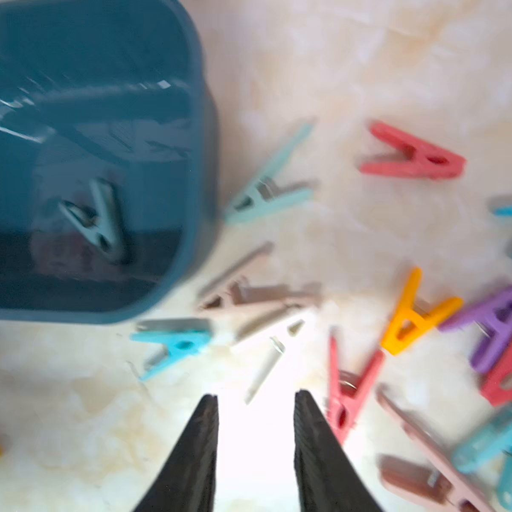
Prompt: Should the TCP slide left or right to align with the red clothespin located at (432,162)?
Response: right

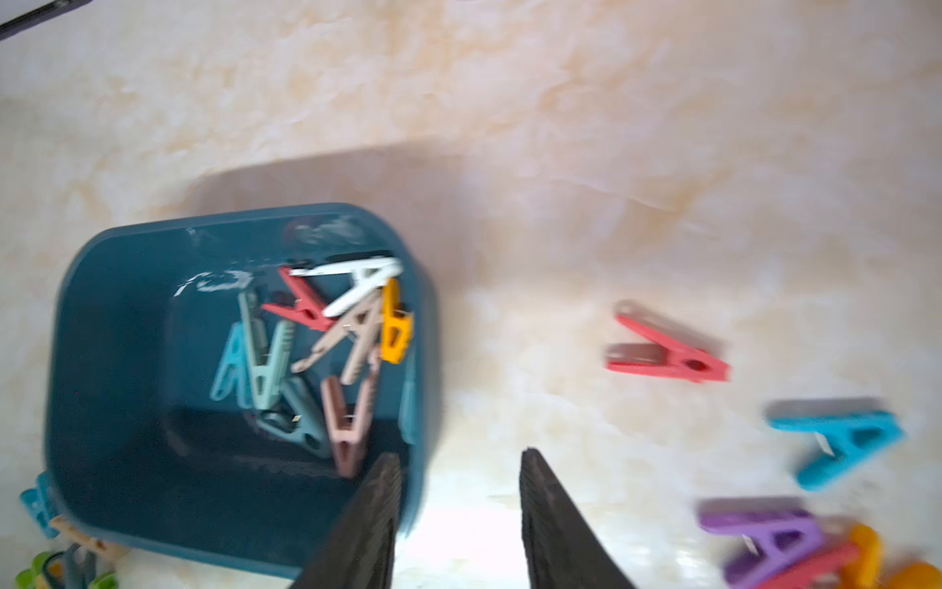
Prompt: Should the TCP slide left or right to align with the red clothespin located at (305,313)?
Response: left

